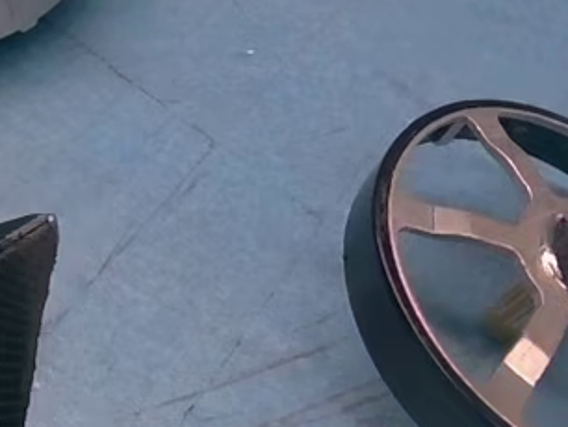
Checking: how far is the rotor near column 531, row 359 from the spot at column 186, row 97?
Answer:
approximately 120 millimetres
